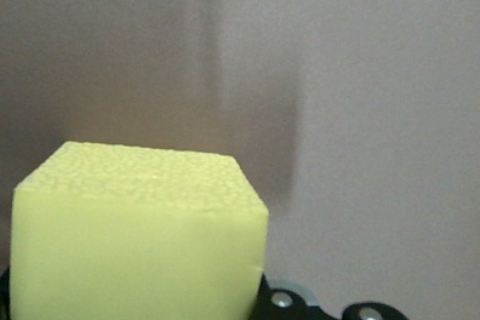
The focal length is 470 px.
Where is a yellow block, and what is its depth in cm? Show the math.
Position in the image: (138, 243)
Opposite edges: (11, 260), (263, 260)
Span in pixels = 263 - 11 = 252 px
Actual span ≈ 5.8 cm
Depth = focal length × actual span / span in pixels = 470 × 5.8 / 252 = 10.8 cm
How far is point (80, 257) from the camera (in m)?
0.11
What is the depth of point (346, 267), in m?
0.17
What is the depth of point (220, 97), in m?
0.16
